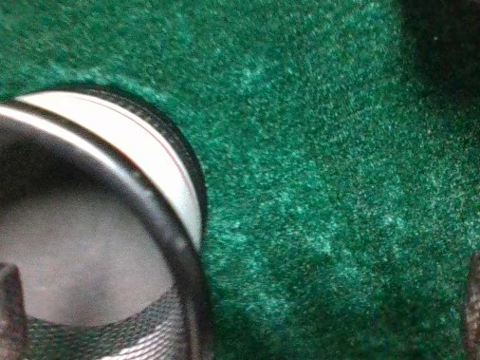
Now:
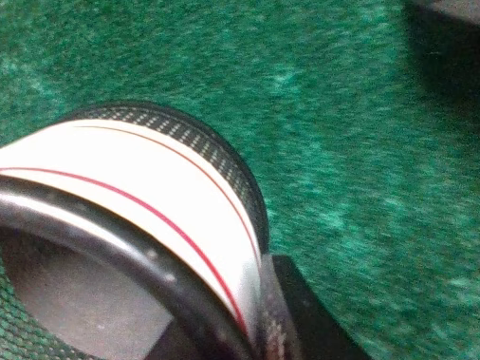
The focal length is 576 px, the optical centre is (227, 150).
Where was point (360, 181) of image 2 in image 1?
[351, 196]
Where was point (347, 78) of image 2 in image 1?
[330, 71]
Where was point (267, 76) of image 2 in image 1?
[233, 71]
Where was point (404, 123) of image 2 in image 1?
[402, 123]
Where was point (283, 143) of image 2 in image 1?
[255, 153]
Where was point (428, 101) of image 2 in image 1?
[429, 96]
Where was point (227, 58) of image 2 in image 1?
[181, 49]
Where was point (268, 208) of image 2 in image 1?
[242, 233]
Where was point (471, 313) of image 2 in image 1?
out of view
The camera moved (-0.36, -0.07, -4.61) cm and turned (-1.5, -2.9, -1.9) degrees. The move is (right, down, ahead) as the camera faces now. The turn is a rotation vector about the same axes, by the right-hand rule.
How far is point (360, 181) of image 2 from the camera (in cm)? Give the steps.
Same point in image 1: (351, 196)
Lens distortion: small
With the camera's turn undone = (351, 196) rotated by (1.5, 2.9, 1.9) degrees = (380, 186)
Parallax in x = 380 − 360 = 20 px
Pixels from centre = 380 − 227 = 153 px
Depth = (focal length × move right − pixels from centre × move ahead) / parallax = (576 × (-0.36) − 153 × (-4.61)) / 20 = (-207.36 − (-705.33)) / 20 = 497.97 / 20 = 24.9 cm
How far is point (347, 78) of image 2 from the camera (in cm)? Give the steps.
Same point in image 1: (330, 71)
Lens distortion: small
With the camera's turn undone = (330, 71) rotated by (1.5, 2.9, 1.9) degrees = (364, 59)
Parallax in y = 59 − 78 = -19 px
Pixels from centre = 59 − 150 = -91 px
Depth = (focal length × move down − pixels from centre × move ahead) / parallax = (576 × (-0.07) − (-91) × (-4.61)) / (-19) = (-40.32 − 419.51) / (-19) = -459.83 / (-19) = 24.2 cm
